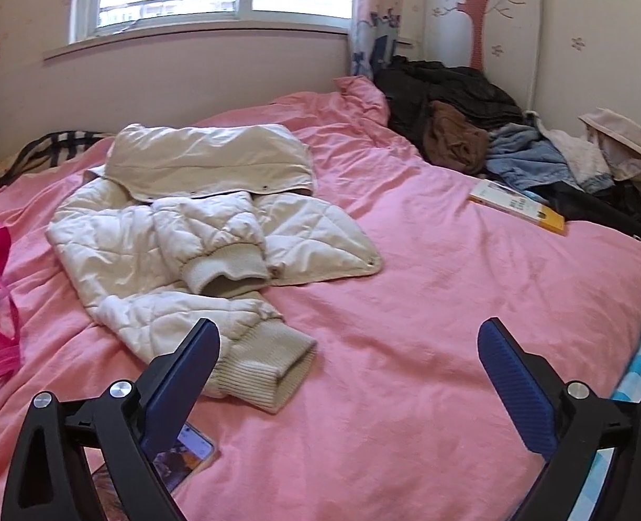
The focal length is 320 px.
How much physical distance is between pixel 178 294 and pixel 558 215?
2.547 feet

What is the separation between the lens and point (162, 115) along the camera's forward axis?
96.8 cm

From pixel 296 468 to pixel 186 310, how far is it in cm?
17.7

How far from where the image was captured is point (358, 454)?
0.215 m

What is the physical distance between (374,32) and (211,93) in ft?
2.162

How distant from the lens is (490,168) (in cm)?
83.5

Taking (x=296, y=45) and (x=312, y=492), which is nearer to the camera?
(x=312, y=492)

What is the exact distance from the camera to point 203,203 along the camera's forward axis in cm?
41.6

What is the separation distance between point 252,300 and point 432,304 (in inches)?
8.05

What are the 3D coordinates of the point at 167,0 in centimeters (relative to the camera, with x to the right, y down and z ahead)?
(-64.1, -99.8, 85.7)

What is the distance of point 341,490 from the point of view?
188 millimetres

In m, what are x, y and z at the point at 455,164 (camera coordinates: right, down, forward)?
(0.407, -0.285, 0.883)

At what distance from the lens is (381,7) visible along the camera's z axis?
0.941 metres

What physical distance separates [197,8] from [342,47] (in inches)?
25.17

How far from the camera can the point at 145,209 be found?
0.459 meters

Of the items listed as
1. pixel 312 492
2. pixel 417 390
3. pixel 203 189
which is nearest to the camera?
pixel 312 492

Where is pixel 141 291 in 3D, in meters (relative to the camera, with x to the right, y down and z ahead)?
(-0.241, 0.045, 0.386)

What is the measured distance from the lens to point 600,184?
23.14 inches

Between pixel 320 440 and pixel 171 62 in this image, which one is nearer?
pixel 320 440

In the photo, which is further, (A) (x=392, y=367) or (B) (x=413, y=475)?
(A) (x=392, y=367)

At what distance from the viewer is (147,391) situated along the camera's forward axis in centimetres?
7.3

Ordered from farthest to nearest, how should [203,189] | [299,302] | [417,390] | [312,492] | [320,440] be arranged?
[203,189] > [299,302] > [417,390] > [320,440] > [312,492]

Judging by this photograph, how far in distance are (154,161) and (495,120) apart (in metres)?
1.013
